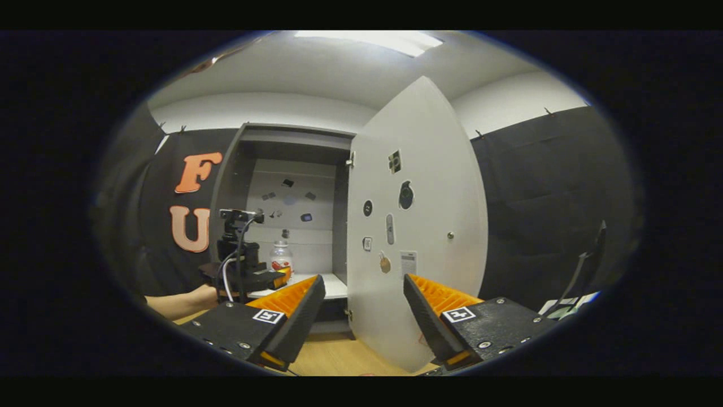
Input: Please report the distance between the lens and the surface at column 466, row 213.
Output: Around 15.9 centimeters.
Input: What's the camera's distance to the surface at column 396, row 259?
Output: Around 26.4 centimeters.
Input: How far is the surface at column 420, row 108 from me, looking through this camera?
Output: Around 23.6 centimeters.
Input: Tell me if the surface at column 468, row 221 is nearer to the camera than 20 centimeters. Write 1 for yes and 0 for no.
Output: 1
Input: does the surface at column 328, row 184 sit closer to the lens than the surface at column 249, row 157 does
Write 1 for yes and 0 for no.
Output: 0
Input: If I'm looking through this camera, how far away is the surface at column 423, row 293?
Output: Around 11.3 centimeters.
